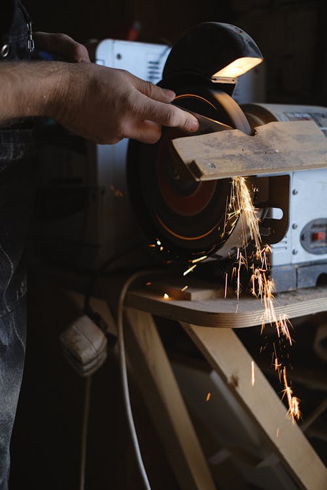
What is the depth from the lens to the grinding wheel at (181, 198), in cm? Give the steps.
Opposite edges: (188, 87), (188, 258)
Real size across the view: about 32.3 cm
Size in the image = 258 - 87 = 171 px
Focal length: about 580 px
Distance from the camera = focal length * real size / size in the image = 580 * 32.3 / 171 = 109.6 cm
